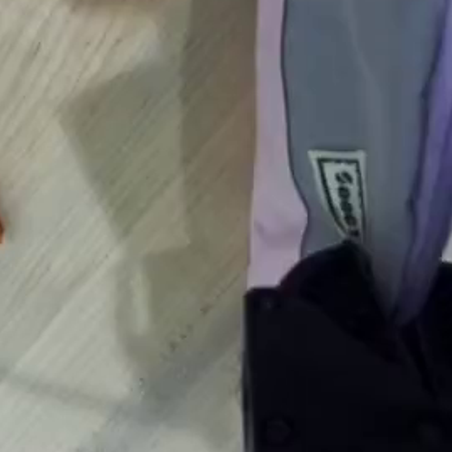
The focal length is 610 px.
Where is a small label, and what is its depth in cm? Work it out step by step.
Pixel: (338, 165)
Opposite edges: (337, 153), (337, 227)
Apparent size = 227 - 153 = 74 px
Physical size ≈ 2.1 cm
Distance from the camera = focal length * physical size / apparent size = 610 * 2.1 / 74 = 17.3 cm
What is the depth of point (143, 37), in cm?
22.2
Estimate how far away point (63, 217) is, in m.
0.236
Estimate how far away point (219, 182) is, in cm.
24.5
